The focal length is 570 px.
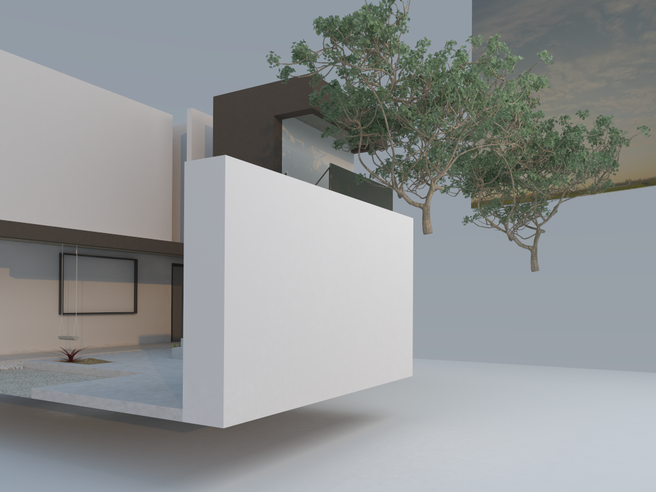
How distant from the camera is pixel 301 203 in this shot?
6.00m

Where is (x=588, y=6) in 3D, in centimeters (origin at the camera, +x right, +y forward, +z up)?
(901, 2052, 822)

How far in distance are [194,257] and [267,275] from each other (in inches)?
28.5

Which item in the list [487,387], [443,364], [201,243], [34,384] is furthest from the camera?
[443,364]

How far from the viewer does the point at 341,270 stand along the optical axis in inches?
262

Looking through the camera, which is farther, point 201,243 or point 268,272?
point 268,272

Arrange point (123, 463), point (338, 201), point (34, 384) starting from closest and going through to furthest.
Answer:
point (123, 463), point (338, 201), point (34, 384)

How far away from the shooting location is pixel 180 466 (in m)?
5.77

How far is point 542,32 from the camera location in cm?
2164

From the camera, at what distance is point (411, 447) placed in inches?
259

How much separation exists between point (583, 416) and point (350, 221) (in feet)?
16.3

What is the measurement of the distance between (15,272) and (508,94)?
387 inches

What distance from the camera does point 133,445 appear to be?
6605mm

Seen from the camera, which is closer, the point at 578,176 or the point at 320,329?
the point at 320,329

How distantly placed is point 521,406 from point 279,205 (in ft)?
20.0

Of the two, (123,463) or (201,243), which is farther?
(123,463)

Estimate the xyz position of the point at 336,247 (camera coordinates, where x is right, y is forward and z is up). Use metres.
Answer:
(0.10, 6.58, -0.02)

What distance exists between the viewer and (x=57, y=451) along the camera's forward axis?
6.35 meters

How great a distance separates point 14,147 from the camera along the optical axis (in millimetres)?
11245

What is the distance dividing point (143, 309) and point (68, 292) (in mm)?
2062

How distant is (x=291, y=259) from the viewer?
5.79 m

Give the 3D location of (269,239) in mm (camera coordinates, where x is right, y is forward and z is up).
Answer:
(-562, 5483, 62)

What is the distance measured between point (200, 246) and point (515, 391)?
8.11 meters
